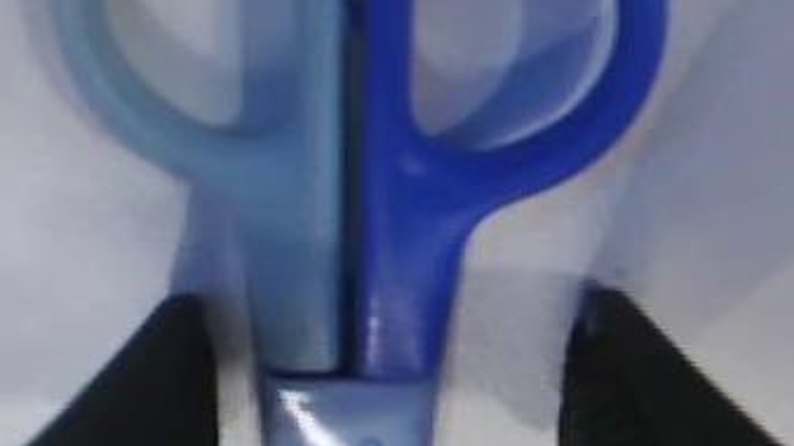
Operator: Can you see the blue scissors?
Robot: Yes
